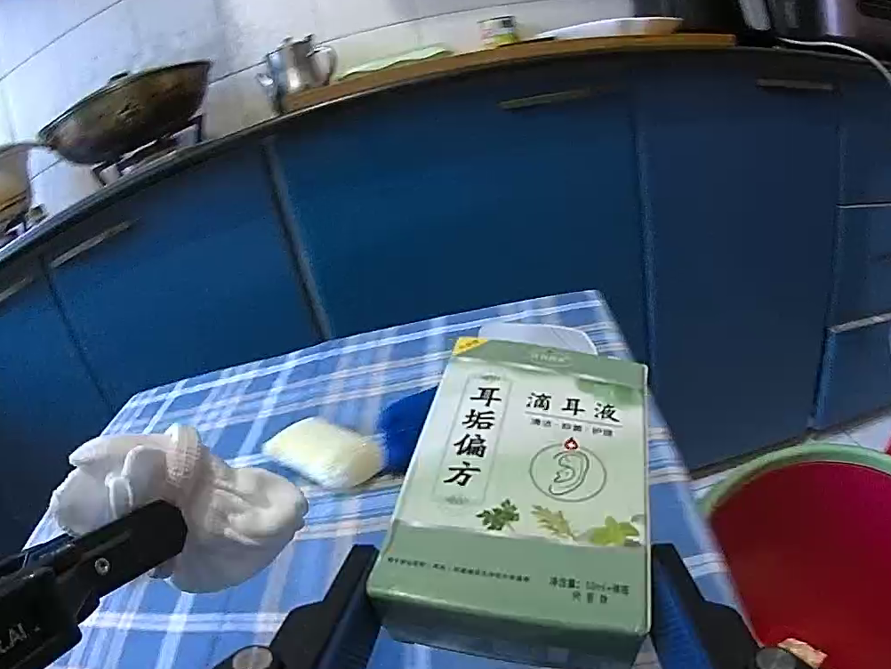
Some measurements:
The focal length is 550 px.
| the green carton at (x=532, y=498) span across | 5 centimeters. |
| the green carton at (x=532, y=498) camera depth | 12 centimeters. |
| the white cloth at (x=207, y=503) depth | 16 centimeters. |
